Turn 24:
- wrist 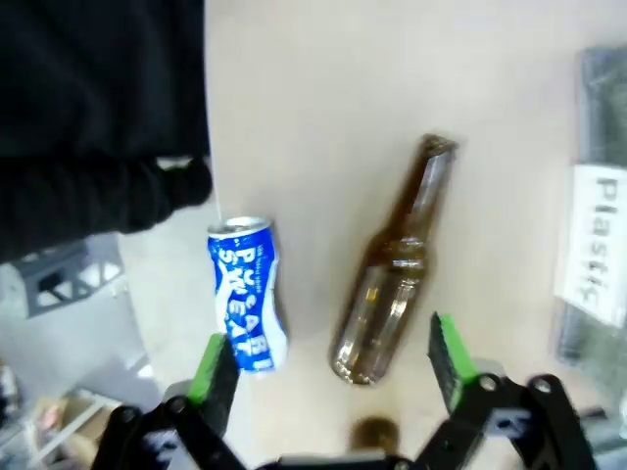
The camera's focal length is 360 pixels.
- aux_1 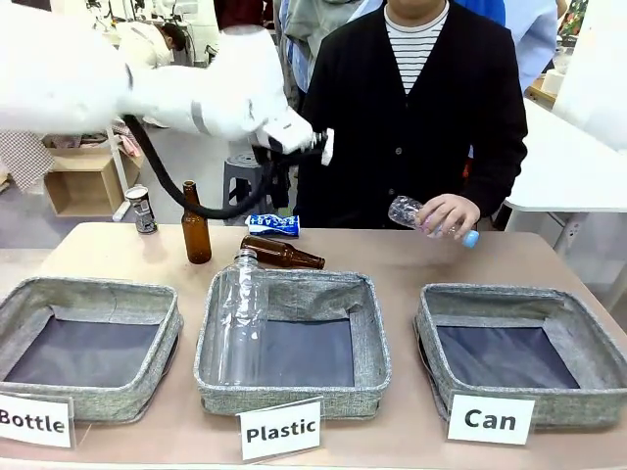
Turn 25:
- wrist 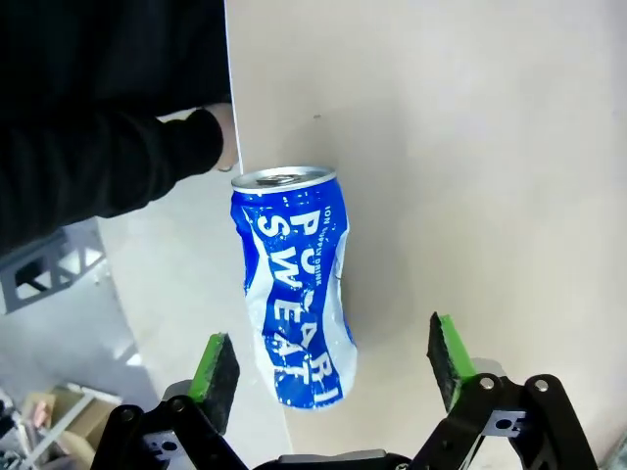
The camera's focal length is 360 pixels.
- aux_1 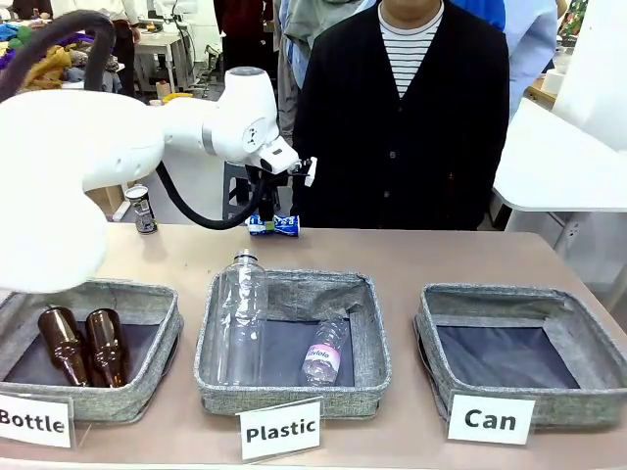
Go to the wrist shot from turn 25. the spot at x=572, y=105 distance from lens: 14.9 cm.
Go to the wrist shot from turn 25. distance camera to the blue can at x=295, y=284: 16.6 cm.
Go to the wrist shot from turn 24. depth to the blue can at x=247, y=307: 27.8 cm.
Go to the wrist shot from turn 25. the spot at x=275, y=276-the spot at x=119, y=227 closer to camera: The spot at x=275, y=276.
